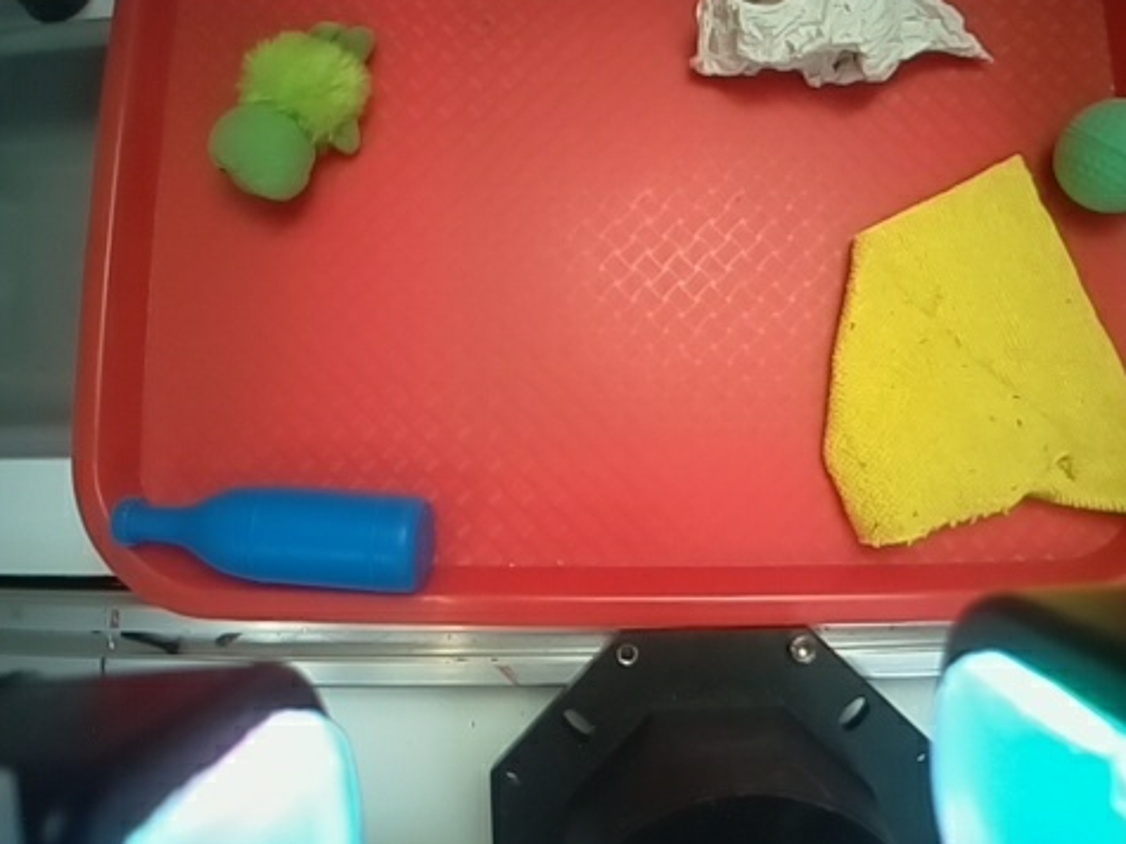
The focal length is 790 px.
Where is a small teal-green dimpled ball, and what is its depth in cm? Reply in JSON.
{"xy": [1115, 157], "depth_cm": 27.5}
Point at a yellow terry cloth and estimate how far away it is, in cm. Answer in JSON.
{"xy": [975, 373], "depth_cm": 29.1}
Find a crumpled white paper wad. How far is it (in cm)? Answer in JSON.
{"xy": [826, 17], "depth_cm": 29.4}
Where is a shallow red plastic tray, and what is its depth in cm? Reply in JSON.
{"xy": [596, 408], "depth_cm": 29.3}
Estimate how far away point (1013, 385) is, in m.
0.290
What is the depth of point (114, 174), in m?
0.280
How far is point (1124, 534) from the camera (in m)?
0.282
